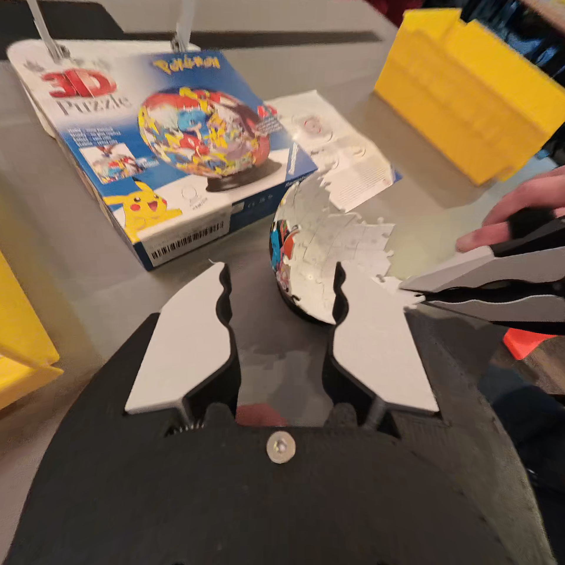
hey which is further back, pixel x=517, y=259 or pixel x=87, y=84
Pixel x=87, y=84.

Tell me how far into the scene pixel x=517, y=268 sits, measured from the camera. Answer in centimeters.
15.4 centimetres.

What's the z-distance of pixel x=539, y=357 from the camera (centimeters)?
129.3 centimetres.

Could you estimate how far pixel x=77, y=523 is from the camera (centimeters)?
4.0 centimetres.

